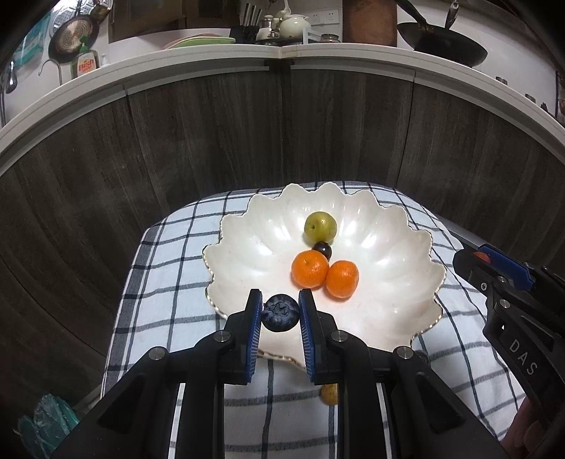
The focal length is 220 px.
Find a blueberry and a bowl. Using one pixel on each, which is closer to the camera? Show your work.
Blueberry: at (280, 314), depth ≈ 10.9 cm
Bowl: at (399, 275), depth ≈ 25.8 cm
Depths: 10.9 < 25.8
Closer to the camera: blueberry
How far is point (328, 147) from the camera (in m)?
0.576
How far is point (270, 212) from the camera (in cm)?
32.7
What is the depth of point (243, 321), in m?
0.087
